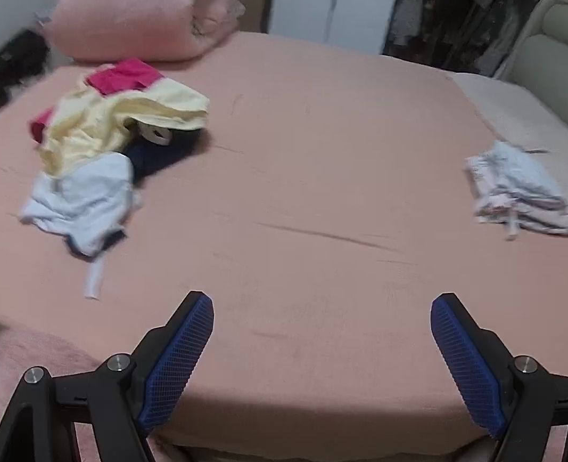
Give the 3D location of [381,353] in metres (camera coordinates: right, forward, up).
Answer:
(0.112, 0.358, -0.146)

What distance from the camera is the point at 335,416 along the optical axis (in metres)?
0.301

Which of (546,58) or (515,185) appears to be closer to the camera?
(515,185)

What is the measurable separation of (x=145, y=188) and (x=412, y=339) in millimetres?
458

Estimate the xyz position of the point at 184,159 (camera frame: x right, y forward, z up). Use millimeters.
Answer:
(-183, 572, 127)

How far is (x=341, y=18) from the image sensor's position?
146.1 centimetres

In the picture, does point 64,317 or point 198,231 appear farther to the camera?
point 198,231

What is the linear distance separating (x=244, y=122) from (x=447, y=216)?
0.460 meters

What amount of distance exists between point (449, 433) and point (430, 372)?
0.086 metres

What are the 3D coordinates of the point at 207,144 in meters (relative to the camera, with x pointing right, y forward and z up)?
(-0.152, 0.615, 0.166)

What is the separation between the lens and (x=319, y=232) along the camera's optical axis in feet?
1.587

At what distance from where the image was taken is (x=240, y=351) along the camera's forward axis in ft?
1.135

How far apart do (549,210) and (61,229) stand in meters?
0.863

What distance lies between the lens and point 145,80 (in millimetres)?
608

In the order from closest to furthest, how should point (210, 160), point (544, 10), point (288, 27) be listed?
point (210, 160), point (544, 10), point (288, 27)

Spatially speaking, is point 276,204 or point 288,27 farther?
point 288,27

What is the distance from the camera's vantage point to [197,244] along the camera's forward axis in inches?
17.55

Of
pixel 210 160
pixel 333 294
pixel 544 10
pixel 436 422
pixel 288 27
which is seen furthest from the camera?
pixel 288 27

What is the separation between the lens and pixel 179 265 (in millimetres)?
418

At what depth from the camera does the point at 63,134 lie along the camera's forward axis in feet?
1.542

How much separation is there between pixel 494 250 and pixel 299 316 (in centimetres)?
36.7

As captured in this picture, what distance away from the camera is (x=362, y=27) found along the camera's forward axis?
1.475m

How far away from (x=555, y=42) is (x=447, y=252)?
3.876 feet
